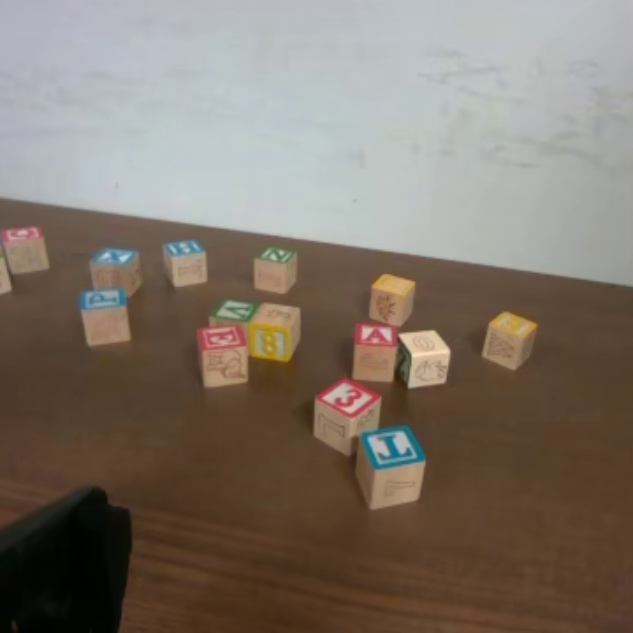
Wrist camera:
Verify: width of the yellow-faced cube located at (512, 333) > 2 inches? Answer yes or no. No.
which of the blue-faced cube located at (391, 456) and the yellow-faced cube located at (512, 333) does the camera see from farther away yellow-faced cube
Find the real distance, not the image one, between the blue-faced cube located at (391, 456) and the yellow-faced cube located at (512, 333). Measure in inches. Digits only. 6.9
